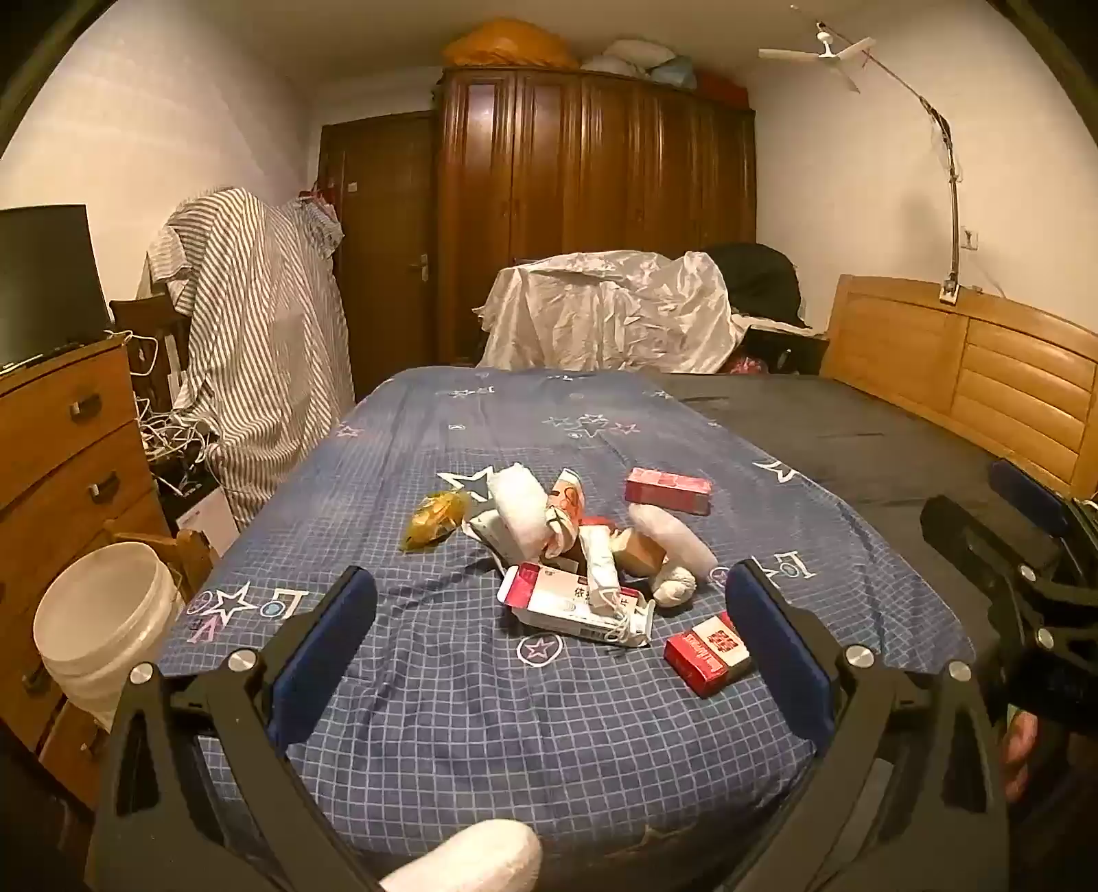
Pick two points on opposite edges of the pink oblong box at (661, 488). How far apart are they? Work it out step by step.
Actual span ≈ 12.7 cm
Opposite edges: (624, 482), (710, 498)
Span in pixels = √((710 - 624)² + (498 - 482)²) = 87 px
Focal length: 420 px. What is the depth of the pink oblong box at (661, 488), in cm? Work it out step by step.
Distance from the camera = focal length · actual span / span in pixels = 420 · 12.7 / 87 = 61.3 cm
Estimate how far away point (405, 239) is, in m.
2.285
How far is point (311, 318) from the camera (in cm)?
155.6
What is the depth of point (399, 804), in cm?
18.5
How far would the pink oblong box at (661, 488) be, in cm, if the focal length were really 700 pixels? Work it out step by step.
Distance from the camera = focal length · actual span / span in pixels = 700 · 12.7 / 87 = 102.2 cm
